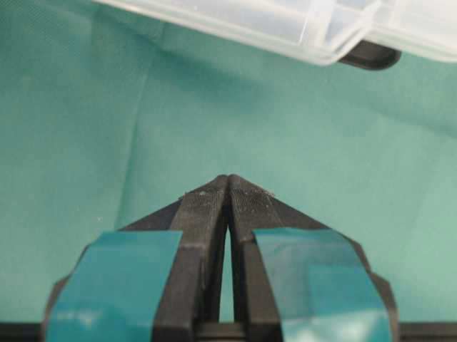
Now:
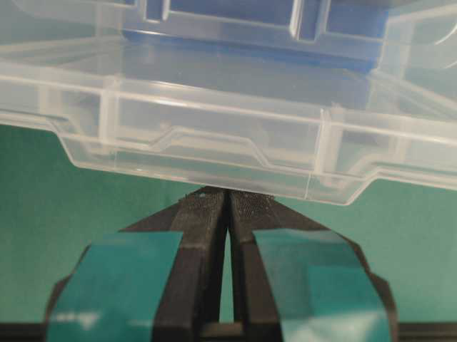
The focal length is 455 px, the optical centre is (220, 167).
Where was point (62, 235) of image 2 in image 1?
[20, 152]
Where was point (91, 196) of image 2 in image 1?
[58, 113]
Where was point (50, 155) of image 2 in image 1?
[20, 63]
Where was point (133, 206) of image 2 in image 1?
[101, 130]
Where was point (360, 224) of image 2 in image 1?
[331, 176]
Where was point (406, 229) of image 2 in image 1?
[375, 186]
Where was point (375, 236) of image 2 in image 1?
[344, 190]
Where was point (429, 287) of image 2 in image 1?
[390, 250]
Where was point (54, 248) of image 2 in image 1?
[10, 166]
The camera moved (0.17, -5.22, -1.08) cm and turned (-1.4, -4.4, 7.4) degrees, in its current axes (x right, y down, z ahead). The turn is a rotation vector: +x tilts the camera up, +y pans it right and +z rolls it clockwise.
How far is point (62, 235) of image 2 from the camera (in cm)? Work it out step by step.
In image 1: (20, 152)
Lens distortion: small
Without the rotation = (20, 152) rotated by (1.4, 4.4, -7.4) degrees = (59, 164)
Disparity in y = 164 − 235 = -71 px
Pixels from centre = 164 − 167 = -3 px
Depth = (focal length × move down − pixels from centre × move ahead) ÷ disparity = (455 × (-5.22) − (-3) × (-1.08)) ÷ (-71) = (-2375.1 − 3.24) ÷ (-71) = -2378.34 ÷ (-71) = 33.5 cm
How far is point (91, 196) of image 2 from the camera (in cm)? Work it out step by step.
In image 1: (58, 113)
Lens distortion: small
Without the rotation = (58, 113) rotated by (1.4, 4.4, -7.4) degrees = (90, 122)
Disparity in y = 122 − 196 = -74 px
Pixels from centre = 122 − 167 = -45 px
Depth = (focal length × move down − pixels from centre × move ahead) ÷ disparity = (455 × (-5.22) − (-45) × (-1.08)) ÷ (-74) = (-2375.1 − 48.6) ÷ (-74) = -2423.7 ÷ (-74) = 32.8 cm
